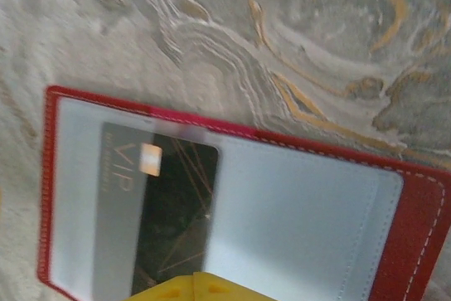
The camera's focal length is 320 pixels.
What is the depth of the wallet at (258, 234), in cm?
13.4
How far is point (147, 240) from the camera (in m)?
0.14
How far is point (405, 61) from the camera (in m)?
0.09
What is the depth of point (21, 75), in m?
0.17
